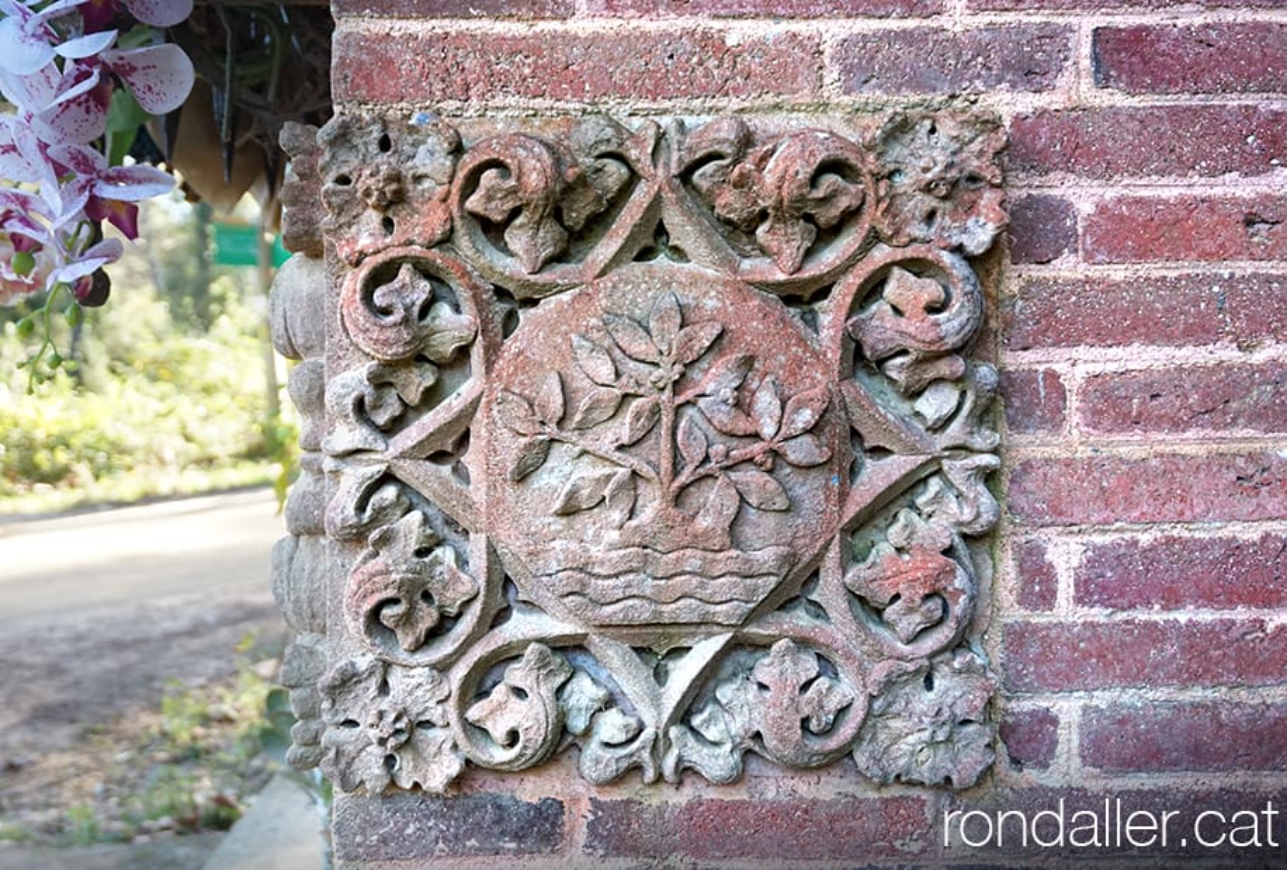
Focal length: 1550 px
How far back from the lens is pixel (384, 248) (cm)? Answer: 78.1 centimeters
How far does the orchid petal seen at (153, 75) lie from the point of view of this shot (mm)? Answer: 814 millimeters
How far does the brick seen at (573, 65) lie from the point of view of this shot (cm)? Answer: 78.3 centimeters
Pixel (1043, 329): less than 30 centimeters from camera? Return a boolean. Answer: false
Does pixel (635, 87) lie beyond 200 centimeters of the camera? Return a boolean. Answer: false
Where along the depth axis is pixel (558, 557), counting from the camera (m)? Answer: 0.789 meters
